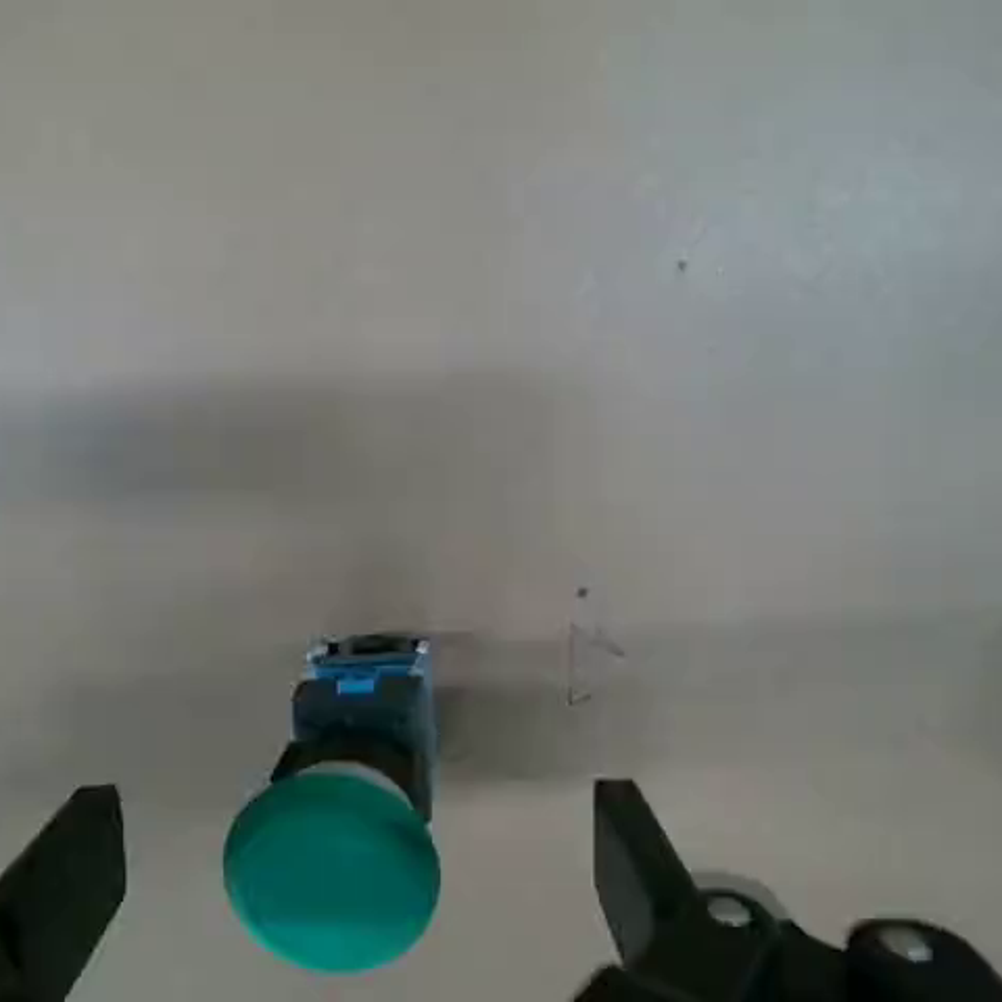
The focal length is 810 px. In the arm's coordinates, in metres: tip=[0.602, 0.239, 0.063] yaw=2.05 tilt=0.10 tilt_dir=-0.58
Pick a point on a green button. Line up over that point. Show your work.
Green button: pixel (335, 869)
Spot straight below the gripper: (365, 787)
Error right in the picture ≈ -0.003 m
Error up in the picture ≈ -0.006 m
Picture right, in the arm's axes = (cos(yaw), sin(yaw)) = (cos(2.05), sin(2.05)) = (-0.461, 0.887)
Picture up, in the arm's axes = (-sin(yaw), cos(yaw)) = (-0.887, -0.461)
Move = error right · picture right + error up · picture up = -0.003 · (-0.461, 0.887) + (-0.006) · (-0.887, -0.461) = (0.007, 0.000) m
Goal = tip + move = (0.602, 0.239) + (0.007, 0.000) = (0.609, 0.239) m
Length of the move = √(0.007² + 0.000²) = 0.007 m
Already lined up (within 0.02 m)? 0.007 < 0.02, so yes
